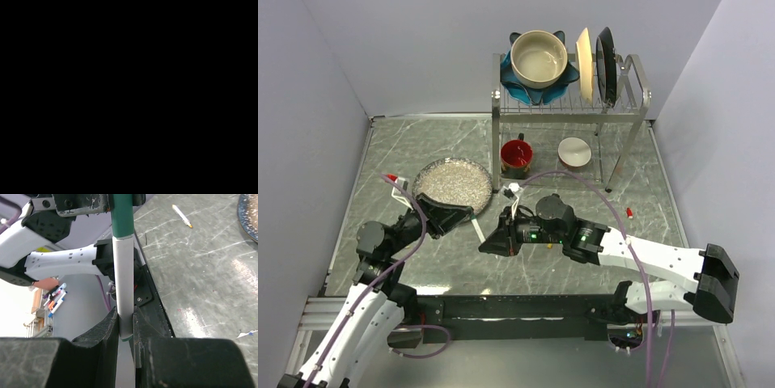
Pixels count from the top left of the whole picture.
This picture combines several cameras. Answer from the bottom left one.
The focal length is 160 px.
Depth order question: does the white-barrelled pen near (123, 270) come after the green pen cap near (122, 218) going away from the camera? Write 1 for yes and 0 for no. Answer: 1
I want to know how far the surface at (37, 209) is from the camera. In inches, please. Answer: 5.3 inches
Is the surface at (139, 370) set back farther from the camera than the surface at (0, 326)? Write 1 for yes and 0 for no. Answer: 0
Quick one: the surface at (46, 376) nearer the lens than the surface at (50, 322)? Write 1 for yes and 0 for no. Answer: 1
